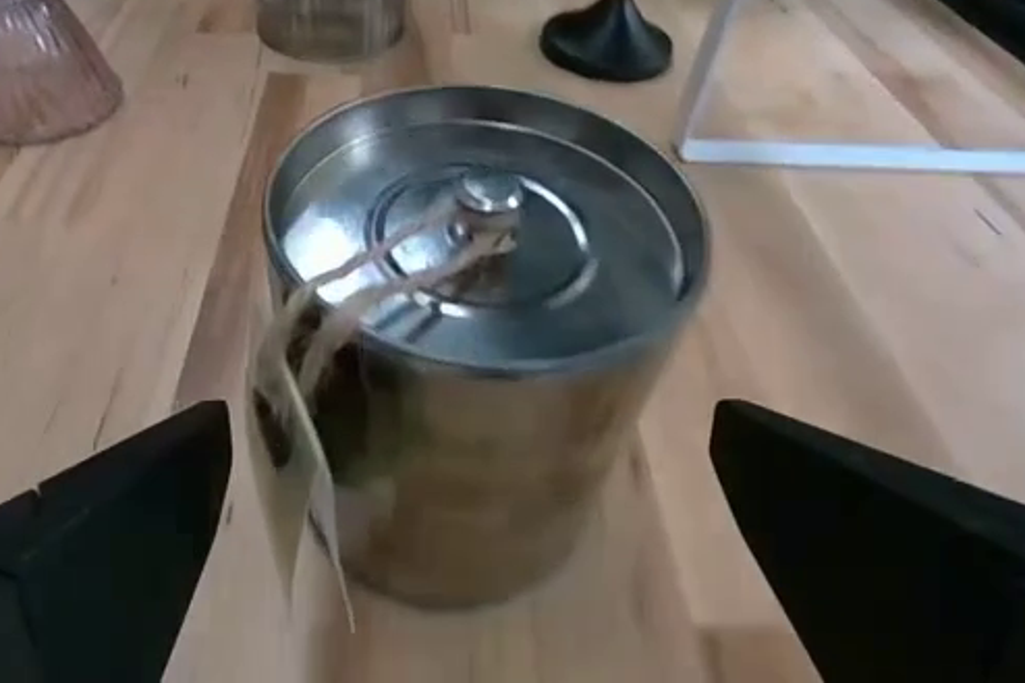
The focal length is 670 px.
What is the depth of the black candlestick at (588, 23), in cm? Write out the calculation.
True size ≈ 5.0 cm
Edge pixels: (539, 40), (636, 7)
Apparent size = √((636 − 539)² + (40 − 7)²) = 102 px
Depth = focal length × true size / apparent size = 670 × 5.0 / 102 = 32.8 cm
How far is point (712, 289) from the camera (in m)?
0.234
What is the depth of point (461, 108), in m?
0.138
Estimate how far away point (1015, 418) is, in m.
0.202
